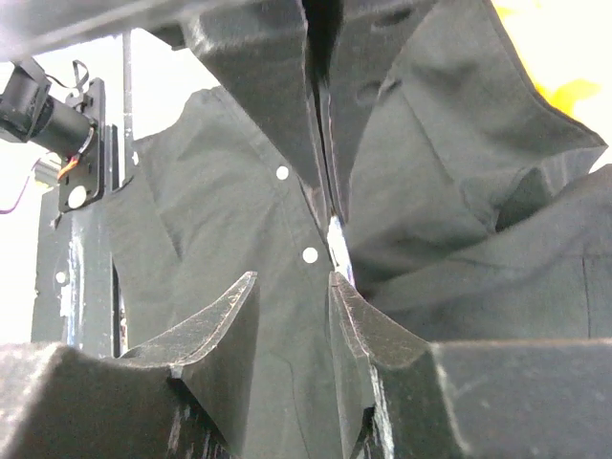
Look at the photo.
Find the distance between the spot at 464,355 and the camera. In cm, please. Leave out the unit.
=> 3.3
Depth reading at the spot at 207,426? In cm, please. Leave out the unit.
=> 7.4
From this vantage point, how far off is the spot at 52,36? In cm, please. Leave out the unit.
=> 6.4
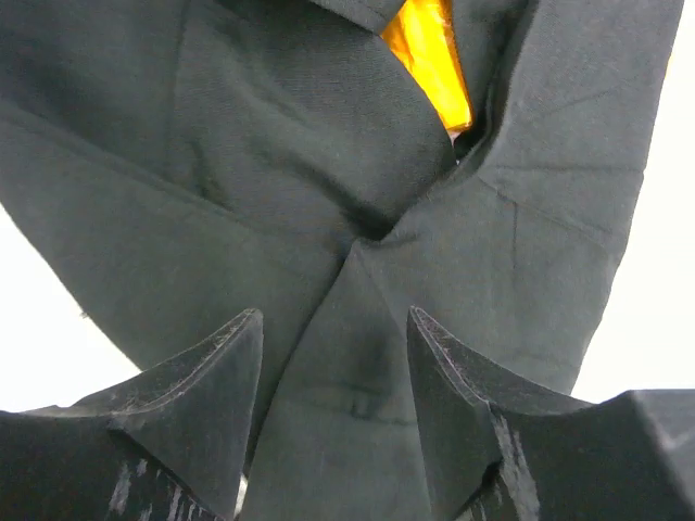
Find the distance between the spot at 101,48 and the camera. In cm, please. Leave out the unit.
=> 16.1
Depth reading at the spot at 534,299? In cm, please. Leave out the unit.
=> 18.3
From this vantage point, how far off is the spot at 193,424? In cm, please. Leave out the unit.
=> 8.3
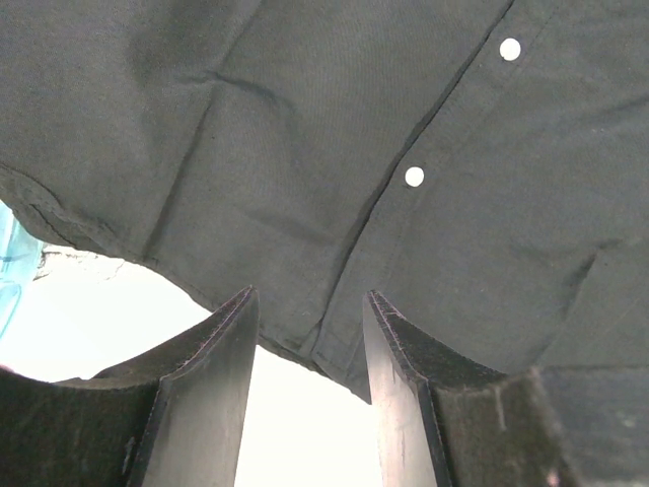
Find the distance between the spot at 4,306 and the camera. In cm, please. Leave out the unit.
=> 18.5
Depth reading at the spot at 328,339? In cm, please. Leave out the unit.
=> 26.8
From this vantage point, how far off is the spot at 285,54? In cm, please. Leave out the unit.
=> 22.4
